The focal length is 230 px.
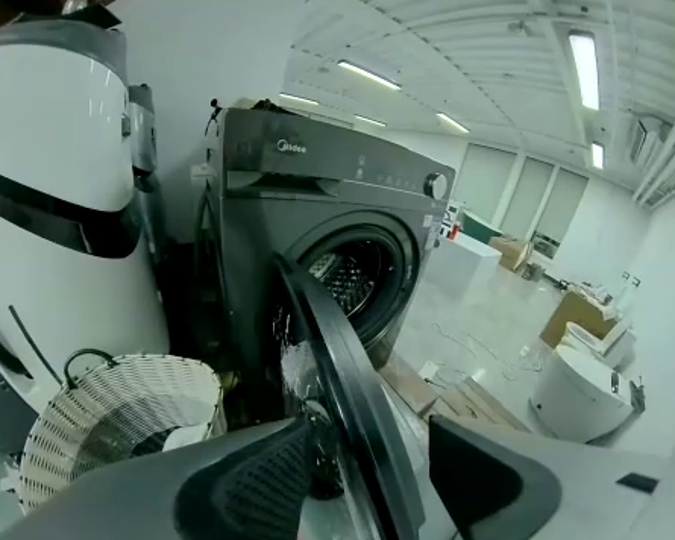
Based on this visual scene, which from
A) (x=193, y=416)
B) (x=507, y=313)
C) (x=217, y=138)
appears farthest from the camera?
(x=507, y=313)

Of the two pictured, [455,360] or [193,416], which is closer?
[193,416]

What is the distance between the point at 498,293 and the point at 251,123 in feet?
12.05

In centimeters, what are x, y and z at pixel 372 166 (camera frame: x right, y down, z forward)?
(6.7, -21.3, 45.5)

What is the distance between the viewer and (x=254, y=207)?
383 millimetres

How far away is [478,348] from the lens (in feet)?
5.76

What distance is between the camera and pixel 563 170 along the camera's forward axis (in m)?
4.01

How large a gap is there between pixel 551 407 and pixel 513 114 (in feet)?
16.92

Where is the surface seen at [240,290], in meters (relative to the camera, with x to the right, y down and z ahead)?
(-0.187, 0.036, 0.432)

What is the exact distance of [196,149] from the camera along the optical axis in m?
1.40

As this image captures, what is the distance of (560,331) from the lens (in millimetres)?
1793

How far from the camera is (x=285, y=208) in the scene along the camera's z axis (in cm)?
40.8

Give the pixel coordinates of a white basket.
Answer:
[113, 408]

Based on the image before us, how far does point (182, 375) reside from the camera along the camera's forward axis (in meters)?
0.47

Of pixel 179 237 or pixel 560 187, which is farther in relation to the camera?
pixel 560 187

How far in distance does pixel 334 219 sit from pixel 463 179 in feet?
24.40

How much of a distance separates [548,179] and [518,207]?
107.7cm

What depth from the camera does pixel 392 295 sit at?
76.2 cm
